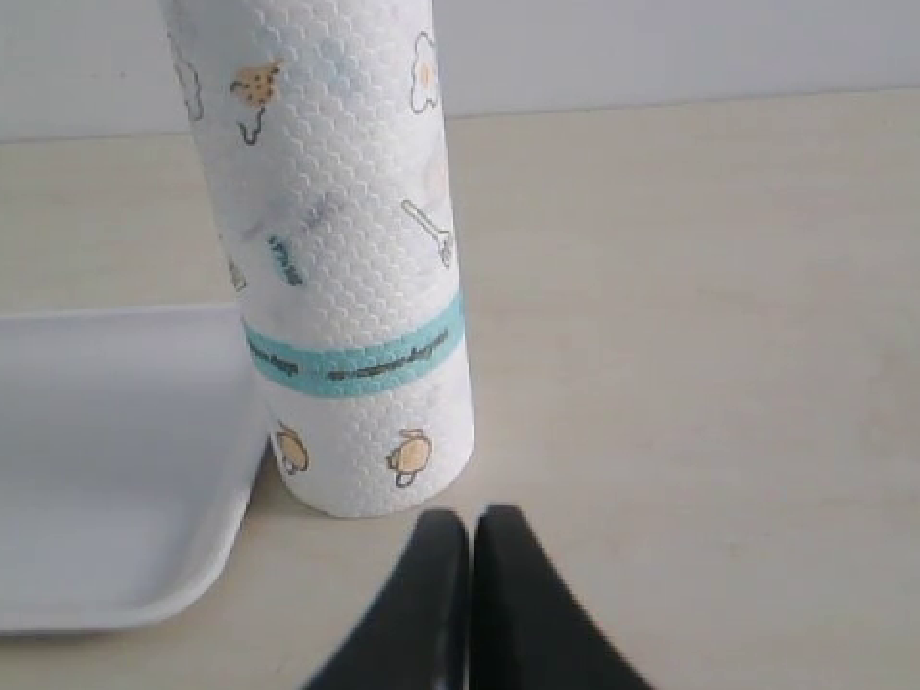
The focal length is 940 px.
- how much further does the gripper need to advance to be level with the paper towel roll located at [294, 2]
A) 308 millimeters
B) 557 millimeters
C) 171 millimeters
D) 94 millimeters
- C) 171 millimeters
- Please tell me the depth of the tray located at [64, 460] as seen from the camera.
A) 212 millimeters
B) 111 millimeters
C) 406 millimeters
D) 779 millimeters
- C) 406 millimeters
- Compute the x-y correction (gripper frame, no approach) needed to point the gripper at the paper towel roll.
A) 47 millimeters to the right; 64 millimeters down
B) 47 millimeters to the right; 64 millimeters up
C) 47 millimeters to the left; 64 millimeters up
D) 47 millimeters to the left; 64 millimeters down
- C) 47 millimeters to the left; 64 millimeters up
- Is the tray leftwards compared to the claw?
A) No
B) Yes
- B) Yes
